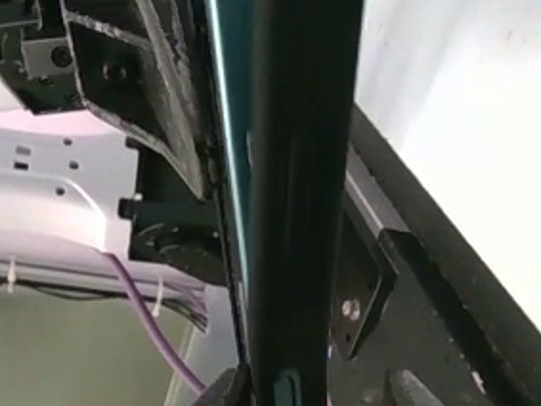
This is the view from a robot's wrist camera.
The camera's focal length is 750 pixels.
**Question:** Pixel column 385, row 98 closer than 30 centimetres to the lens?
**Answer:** no

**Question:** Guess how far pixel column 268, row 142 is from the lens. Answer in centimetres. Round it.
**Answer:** Close to 10 centimetres.

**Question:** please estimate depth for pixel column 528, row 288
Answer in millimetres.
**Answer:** Somewhere near 326 millimetres.

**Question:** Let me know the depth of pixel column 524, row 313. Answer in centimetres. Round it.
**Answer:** It's about 33 centimetres away.

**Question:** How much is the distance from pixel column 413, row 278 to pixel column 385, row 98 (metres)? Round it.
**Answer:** Roughly 0.15 metres.

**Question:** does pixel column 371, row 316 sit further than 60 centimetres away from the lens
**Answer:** no

